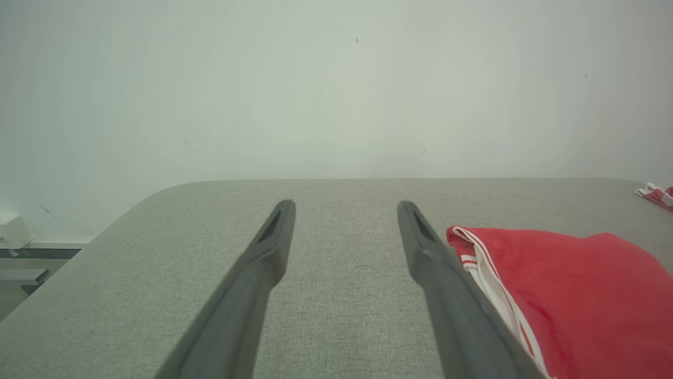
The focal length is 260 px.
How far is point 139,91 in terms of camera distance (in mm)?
563

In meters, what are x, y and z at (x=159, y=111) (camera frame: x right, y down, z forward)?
(-0.422, -0.209, 0.585)

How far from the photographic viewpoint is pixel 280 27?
1.726 feet

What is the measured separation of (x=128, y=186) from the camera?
2.184ft

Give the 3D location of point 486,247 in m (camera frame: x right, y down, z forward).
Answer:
(0.152, 0.048, 0.258)

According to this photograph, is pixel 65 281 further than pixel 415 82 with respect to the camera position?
No

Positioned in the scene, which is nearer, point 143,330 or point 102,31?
point 143,330

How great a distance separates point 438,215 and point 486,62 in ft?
1.474

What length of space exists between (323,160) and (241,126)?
21.6 cm

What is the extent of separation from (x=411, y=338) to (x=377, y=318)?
3.1cm

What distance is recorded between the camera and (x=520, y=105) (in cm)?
62.1

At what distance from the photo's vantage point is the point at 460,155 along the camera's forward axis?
67.3 centimetres

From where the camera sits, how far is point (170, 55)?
53.7 centimetres

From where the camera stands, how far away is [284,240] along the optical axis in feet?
0.291

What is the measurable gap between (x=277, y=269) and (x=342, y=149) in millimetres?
587

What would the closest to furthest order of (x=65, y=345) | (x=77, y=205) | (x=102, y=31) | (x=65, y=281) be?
(x=65, y=345)
(x=65, y=281)
(x=102, y=31)
(x=77, y=205)

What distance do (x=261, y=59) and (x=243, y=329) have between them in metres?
0.614

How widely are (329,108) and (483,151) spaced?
0.423 meters

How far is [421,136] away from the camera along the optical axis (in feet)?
2.116

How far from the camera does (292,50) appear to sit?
21.54 inches

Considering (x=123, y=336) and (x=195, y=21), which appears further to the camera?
(x=195, y=21)

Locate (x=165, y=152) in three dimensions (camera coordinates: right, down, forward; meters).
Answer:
(-0.436, -0.120, 0.629)

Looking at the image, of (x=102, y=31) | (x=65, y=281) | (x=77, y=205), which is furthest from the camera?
(x=77, y=205)
